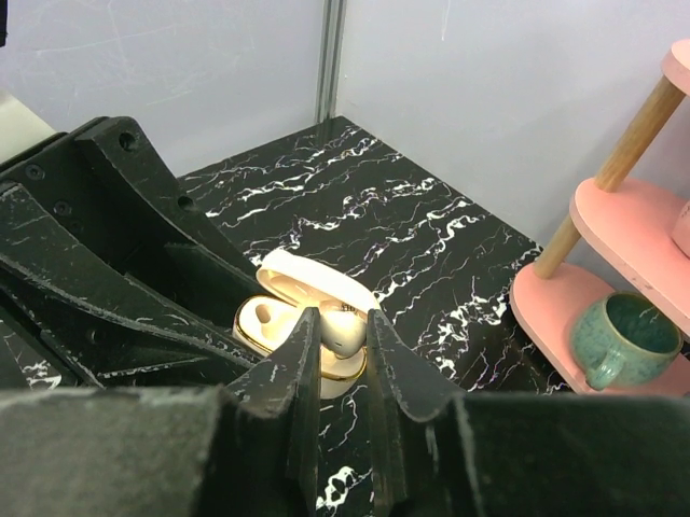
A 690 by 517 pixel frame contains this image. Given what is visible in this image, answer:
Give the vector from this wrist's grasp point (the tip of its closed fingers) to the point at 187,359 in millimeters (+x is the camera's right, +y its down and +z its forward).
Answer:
(-60, 18, 12)

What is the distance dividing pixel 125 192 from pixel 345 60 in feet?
2.566

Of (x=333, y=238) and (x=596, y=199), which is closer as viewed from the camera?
(x=596, y=199)

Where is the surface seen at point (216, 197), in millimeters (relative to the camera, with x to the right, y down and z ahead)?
(-219, -108, 695)

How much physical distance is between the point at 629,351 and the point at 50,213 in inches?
20.95

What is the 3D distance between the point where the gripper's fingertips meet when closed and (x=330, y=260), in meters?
0.491

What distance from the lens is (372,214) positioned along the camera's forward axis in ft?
2.369

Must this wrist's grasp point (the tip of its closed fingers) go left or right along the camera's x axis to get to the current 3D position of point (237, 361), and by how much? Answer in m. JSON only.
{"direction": "left", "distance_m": 0.039}

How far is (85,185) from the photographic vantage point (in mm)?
161

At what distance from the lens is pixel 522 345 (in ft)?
1.906

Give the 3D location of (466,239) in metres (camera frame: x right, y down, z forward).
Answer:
(0.197, -0.039, 0.711)

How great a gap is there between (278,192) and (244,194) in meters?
0.058

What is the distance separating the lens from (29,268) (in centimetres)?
12.9

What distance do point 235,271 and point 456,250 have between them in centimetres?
56.5

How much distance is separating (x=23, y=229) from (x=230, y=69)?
26.52 inches

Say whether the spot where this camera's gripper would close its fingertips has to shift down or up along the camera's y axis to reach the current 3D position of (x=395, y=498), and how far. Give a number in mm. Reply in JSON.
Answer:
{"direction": "down", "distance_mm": 17}

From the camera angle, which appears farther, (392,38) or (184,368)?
(392,38)

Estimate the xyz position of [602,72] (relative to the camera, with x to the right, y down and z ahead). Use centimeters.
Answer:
(32.8, -24.7, 54.1)

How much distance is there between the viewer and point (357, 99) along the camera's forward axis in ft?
2.870

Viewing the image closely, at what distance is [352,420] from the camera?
0.479 metres

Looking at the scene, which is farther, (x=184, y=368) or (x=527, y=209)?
(x=527, y=209)

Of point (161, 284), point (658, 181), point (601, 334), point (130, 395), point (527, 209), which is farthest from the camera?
point (527, 209)

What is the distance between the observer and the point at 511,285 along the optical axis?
62.0 centimetres

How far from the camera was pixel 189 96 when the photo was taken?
69.2 centimetres

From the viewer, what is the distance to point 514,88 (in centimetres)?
63.0

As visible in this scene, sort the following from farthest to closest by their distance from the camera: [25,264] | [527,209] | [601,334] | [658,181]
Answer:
[527,209], [658,181], [601,334], [25,264]

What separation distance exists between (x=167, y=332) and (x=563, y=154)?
640mm
